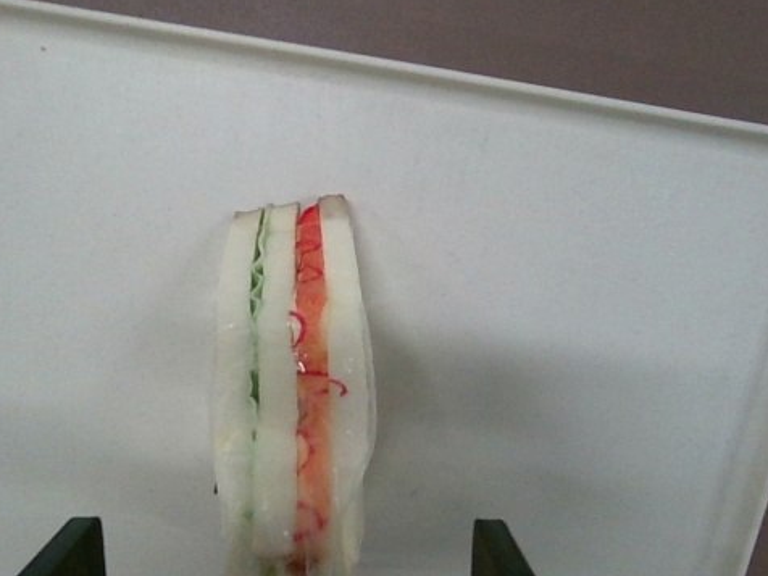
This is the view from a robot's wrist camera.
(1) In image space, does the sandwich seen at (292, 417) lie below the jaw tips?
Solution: no
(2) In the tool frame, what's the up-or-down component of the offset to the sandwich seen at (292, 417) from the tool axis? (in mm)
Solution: up 20 millimeters
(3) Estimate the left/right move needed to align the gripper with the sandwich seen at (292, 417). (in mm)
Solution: left 2 millimeters
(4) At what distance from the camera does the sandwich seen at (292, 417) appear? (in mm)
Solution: 193 millimeters
